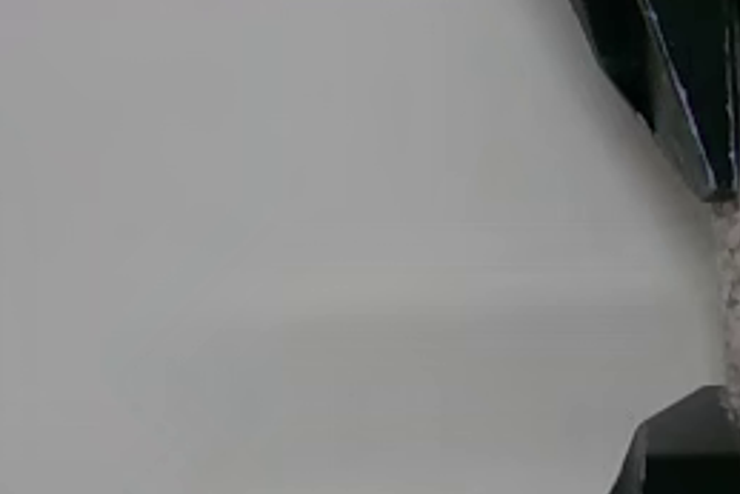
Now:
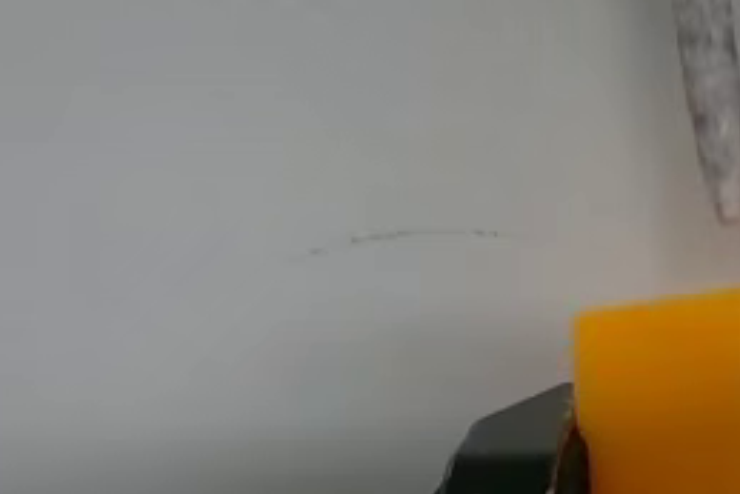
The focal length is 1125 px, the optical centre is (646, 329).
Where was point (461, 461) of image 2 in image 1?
on the gripper
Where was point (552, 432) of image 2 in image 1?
on the gripper
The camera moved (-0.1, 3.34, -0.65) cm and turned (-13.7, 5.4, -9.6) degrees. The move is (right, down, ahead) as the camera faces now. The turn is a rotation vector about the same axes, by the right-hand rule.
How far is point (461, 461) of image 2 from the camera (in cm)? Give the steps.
Match in image 1: it moves with the camera, so can't triangulate
Estimated depth ≈ 7.8 cm
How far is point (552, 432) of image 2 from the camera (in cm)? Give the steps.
Match in image 1: it moves with the camera, so can't triangulate
Estimated depth ≈ 8.4 cm
